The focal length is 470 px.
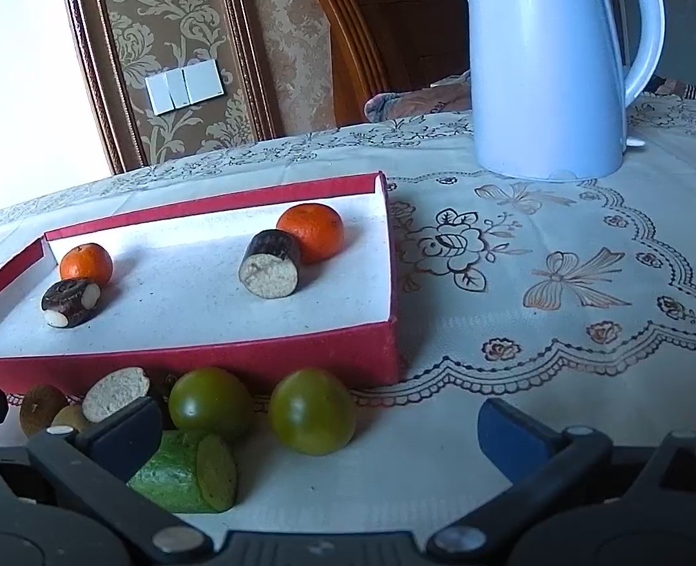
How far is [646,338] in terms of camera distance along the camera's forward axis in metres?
0.195

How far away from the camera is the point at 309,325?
0.252 meters

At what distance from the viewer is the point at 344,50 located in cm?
116.0

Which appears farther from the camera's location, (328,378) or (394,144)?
(394,144)

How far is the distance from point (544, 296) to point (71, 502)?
9.24 inches

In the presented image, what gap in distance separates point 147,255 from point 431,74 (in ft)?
3.982

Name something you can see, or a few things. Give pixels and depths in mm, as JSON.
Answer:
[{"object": "red tray", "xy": [178, 357], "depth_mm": 195}, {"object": "orange", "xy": [87, 262], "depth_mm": 317}, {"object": "blue kettle", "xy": [553, 50], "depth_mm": 339}, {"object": "tablecloth", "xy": [591, 288], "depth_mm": 237}]

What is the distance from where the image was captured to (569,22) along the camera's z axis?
324 millimetres

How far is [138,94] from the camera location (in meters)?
0.906

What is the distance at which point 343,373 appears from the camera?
20.0 cm

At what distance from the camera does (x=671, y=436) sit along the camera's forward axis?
2.91 inches

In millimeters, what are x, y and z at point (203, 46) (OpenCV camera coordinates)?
(-323, -540, 967)

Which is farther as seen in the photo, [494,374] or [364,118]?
[364,118]

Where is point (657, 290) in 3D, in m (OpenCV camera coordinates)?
(0.169, 0.004, 0.223)

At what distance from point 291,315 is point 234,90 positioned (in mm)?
951

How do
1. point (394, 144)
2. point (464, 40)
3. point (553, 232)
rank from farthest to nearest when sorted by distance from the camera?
point (464, 40)
point (394, 144)
point (553, 232)

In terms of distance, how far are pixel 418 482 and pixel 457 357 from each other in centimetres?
7.0

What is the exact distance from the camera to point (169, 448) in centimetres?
15.0
